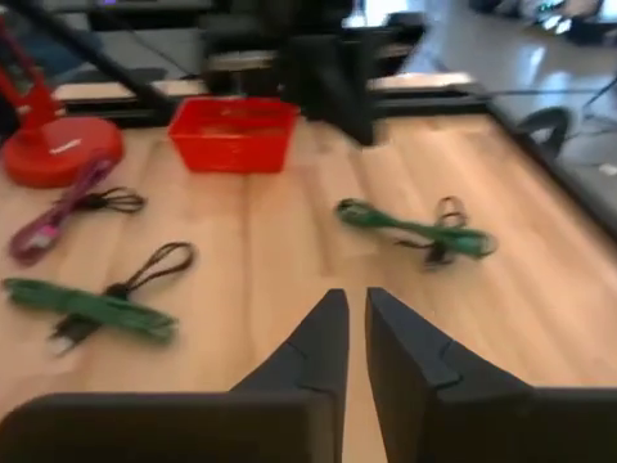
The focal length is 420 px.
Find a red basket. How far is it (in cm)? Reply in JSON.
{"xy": [234, 140], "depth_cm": 49.5}
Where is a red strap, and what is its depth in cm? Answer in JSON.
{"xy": [34, 239], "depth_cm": 40.7}
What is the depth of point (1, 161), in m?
0.52
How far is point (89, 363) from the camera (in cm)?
32.5
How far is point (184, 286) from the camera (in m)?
0.39
